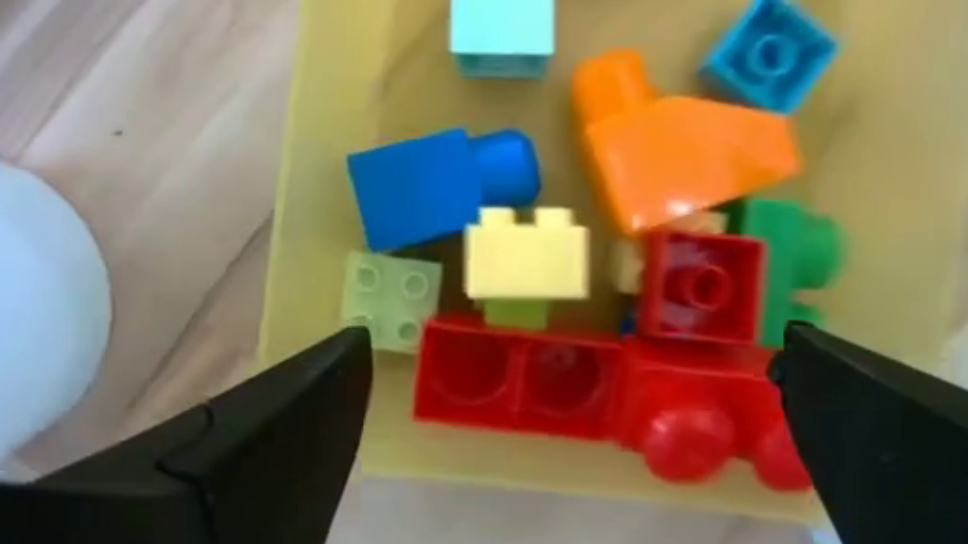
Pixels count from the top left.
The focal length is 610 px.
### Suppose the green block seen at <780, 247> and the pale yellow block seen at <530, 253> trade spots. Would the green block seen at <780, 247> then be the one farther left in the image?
yes

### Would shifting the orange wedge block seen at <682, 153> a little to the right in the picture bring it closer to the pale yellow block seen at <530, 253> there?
no

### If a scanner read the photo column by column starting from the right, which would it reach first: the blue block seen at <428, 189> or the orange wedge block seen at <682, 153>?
the orange wedge block

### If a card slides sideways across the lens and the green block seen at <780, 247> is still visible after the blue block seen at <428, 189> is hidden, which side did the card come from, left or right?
left

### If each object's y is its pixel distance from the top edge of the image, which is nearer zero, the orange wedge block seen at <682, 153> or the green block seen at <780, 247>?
the orange wedge block

